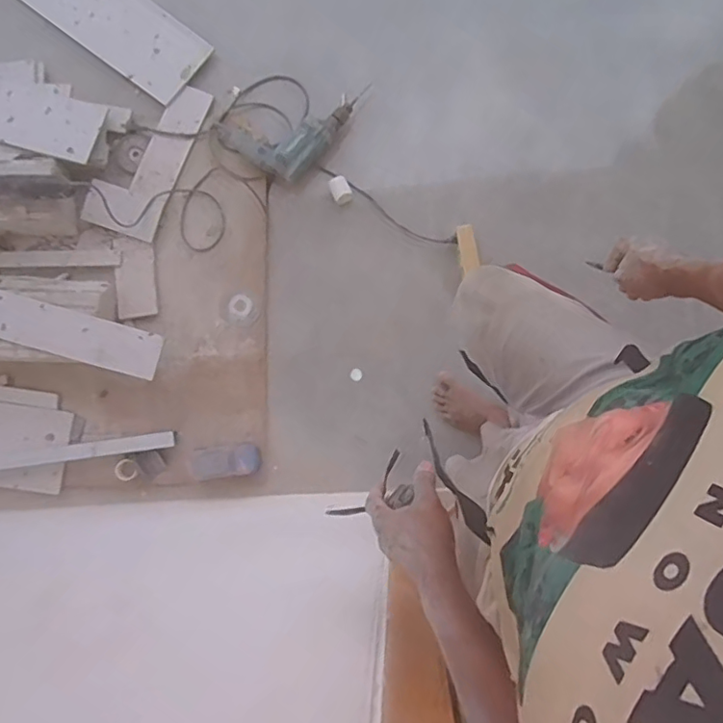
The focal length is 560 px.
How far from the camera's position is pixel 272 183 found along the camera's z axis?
4.586 ft

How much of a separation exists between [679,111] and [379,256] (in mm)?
887

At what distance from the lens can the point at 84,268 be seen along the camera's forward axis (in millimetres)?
1401

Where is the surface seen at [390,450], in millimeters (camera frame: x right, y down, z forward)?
(73, 214, 1369)

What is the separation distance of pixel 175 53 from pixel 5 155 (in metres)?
0.485

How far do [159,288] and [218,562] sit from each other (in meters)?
0.742

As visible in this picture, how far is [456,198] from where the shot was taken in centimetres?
138.1

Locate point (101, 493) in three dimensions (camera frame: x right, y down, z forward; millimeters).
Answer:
(-627, 318, 1410)

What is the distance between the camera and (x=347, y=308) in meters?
1.339

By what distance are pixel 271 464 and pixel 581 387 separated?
96.0cm

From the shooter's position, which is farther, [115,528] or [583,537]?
[115,528]

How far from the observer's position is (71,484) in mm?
1421

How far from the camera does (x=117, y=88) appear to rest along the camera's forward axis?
143.5 cm

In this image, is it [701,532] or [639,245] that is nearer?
[701,532]

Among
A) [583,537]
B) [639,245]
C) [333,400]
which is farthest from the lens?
[333,400]

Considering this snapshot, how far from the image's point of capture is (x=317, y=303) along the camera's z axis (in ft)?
4.364

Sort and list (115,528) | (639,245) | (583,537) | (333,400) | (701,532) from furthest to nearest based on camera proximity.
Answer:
(333,400) → (115,528) → (639,245) → (583,537) → (701,532)

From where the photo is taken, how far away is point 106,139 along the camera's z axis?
1.414 meters

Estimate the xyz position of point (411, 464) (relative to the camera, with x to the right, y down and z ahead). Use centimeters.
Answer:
(12.3, 24.8, 135.7)

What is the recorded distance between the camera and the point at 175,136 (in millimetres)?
1441

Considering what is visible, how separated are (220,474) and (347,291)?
0.522 m

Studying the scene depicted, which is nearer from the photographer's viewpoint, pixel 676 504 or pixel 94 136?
pixel 676 504

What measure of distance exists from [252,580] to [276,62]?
124.0cm
